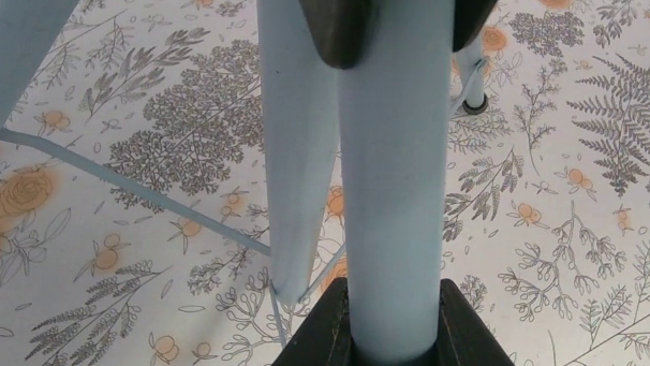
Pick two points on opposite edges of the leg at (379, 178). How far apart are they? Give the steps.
Physical size ~ 1.3 cm
Edges: (343, 177), (444, 182)
Apparent size = sqrt((444 - 343)**2 + (182 - 177)**2) = 101 px
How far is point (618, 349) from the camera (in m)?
0.295
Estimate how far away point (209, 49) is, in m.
0.354
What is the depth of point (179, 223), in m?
0.282
